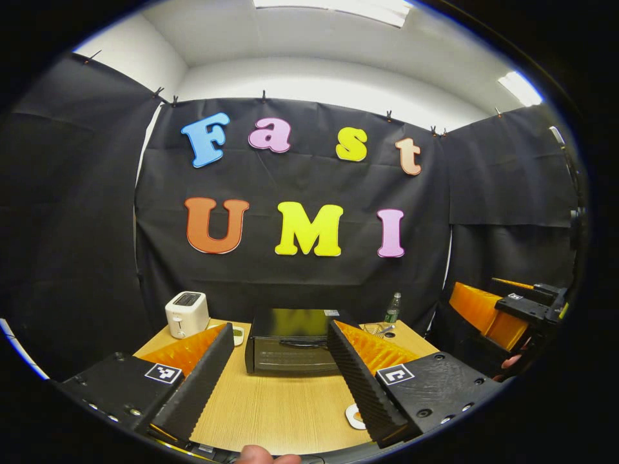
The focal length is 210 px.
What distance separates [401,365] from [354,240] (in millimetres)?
941

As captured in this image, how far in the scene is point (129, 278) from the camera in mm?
650

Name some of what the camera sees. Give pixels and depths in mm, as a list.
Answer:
- oven [289,348]: 450 mm
- white toaster [186,314]: 547 mm
- bottle [391,309]: 769 mm

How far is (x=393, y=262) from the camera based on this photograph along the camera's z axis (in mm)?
997

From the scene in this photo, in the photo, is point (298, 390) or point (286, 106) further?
point (286, 106)

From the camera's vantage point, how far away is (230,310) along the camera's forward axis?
86.0 centimetres

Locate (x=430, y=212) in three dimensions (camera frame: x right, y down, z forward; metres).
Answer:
(0.687, -0.126, 1.019)

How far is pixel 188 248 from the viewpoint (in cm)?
83.3

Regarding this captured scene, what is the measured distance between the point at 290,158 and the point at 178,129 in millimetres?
645

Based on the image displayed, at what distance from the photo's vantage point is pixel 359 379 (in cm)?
7.1

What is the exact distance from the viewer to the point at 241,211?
0.908 m

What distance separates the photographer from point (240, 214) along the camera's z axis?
2.974 ft

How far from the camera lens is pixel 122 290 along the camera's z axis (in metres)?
0.603

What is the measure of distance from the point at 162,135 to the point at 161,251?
0.692 m

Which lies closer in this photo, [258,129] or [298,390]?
[298,390]

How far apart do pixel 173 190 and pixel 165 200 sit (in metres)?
0.070

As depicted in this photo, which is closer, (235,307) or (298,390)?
(298,390)

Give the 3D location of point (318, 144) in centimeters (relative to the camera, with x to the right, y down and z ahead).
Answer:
(5.4, -50.6, 96.7)
